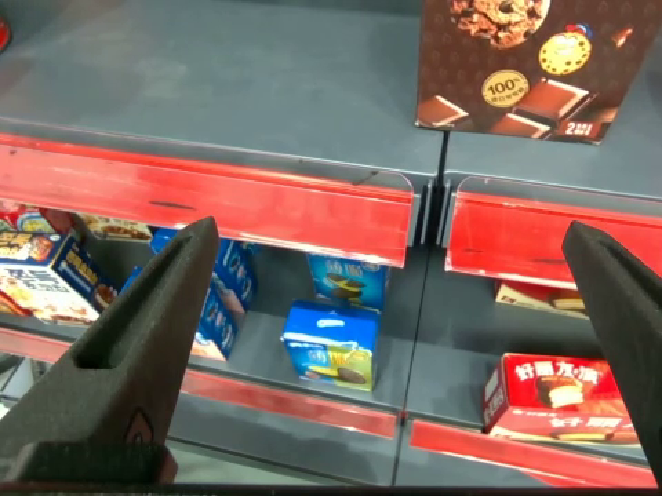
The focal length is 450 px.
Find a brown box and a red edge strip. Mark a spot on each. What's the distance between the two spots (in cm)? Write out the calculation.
Brown box: at (531, 62), depth ≈ 18.8 cm
Red edge strip: at (564, 469), depth ≈ 52.6 cm
Offset in the image plane ≈ 37.8 cm
Depth offset = 52.6 − 18.8 = 33.8 cm
Total distance = √(offset in the image plane² + depth offset²) = √(37.8² + 33.8²) = 50.7 cm
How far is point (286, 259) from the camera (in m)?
0.660
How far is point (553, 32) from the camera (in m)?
0.176
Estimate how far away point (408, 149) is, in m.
0.222
